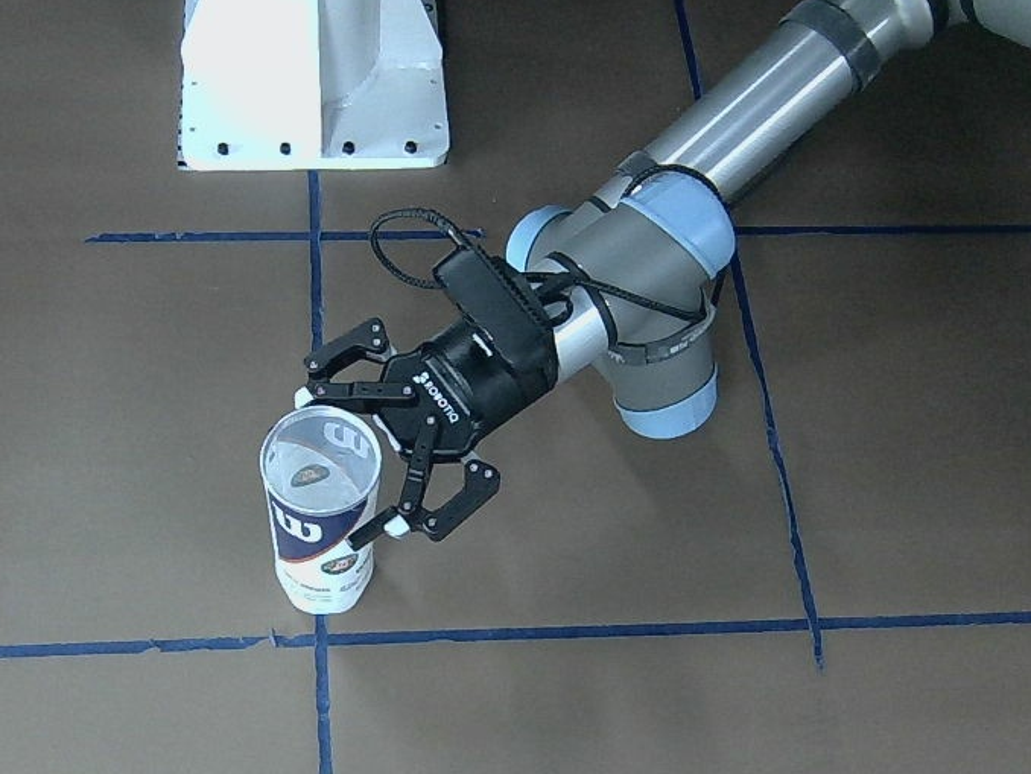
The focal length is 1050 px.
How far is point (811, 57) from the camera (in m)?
0.786
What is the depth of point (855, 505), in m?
0.912
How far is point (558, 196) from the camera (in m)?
1.026
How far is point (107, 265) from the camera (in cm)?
97.1
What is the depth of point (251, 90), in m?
1.050
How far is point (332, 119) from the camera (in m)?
1.026
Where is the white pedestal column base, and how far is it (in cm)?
(288, 64), 99.8 cm
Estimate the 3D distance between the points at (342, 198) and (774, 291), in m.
0.422
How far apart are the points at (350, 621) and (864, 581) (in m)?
0.432
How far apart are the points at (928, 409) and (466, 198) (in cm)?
47.1
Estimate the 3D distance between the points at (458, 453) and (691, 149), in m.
0.334
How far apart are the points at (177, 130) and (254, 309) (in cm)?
22.0
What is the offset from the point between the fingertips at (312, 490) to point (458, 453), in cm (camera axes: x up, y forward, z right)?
2.3, -1.1, 9.5
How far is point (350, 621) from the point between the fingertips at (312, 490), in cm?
18.4
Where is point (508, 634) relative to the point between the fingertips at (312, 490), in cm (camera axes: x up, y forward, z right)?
-11.2, 15.6, 14.6
